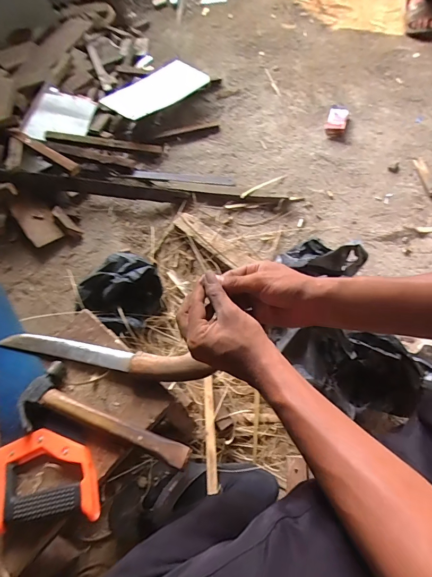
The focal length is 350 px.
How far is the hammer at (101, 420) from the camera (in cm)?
46.5
